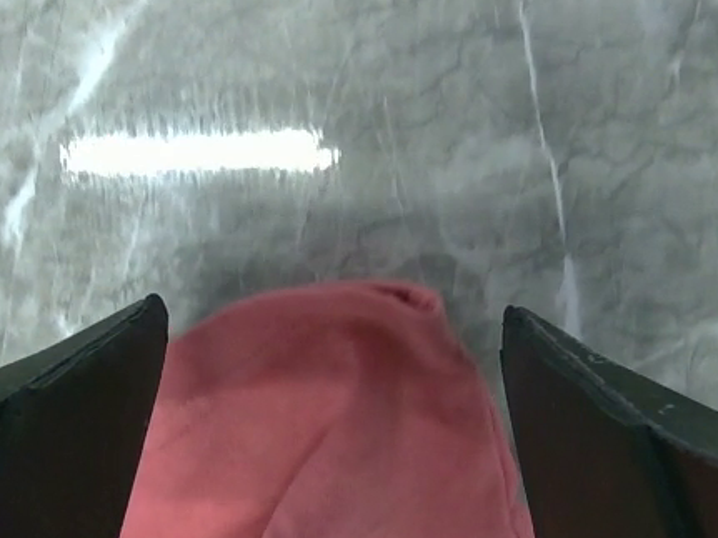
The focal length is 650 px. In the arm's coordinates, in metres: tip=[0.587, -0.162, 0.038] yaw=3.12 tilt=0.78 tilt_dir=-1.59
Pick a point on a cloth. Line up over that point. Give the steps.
Cloth: pixel (329, 490)
Going straight down, the gripper lands at: (333, 307)
Gap right in the picture ≈ -0.001 m
Gap up in the picture ≈ -0.047 m
Picture right, in the arm's axes = (cos(yaw), sin(yaw)) = (cos(3.12), sin(3.12)) = (-1.000, 0.022)
Picture up, in the arm's axes = (-sin(yaw), cos(yaw)) = (-0.022, -1.000)
Move = gap right × picture right + gap up × picture up = -0.001 × (-1.000, 0.022) + (-0.047) × (-0.022, -1.000) = (0.002, 0.047) m
Goal = tip + move = (0.587, -0.162) + (0.002, 0.047) = (0.589, -0.115) m
Distance to move = √(0.002² + 0.047²) = 0.047 m
Already lined up (within 0.02 m)? 0.047 ≥ 0.02, so no
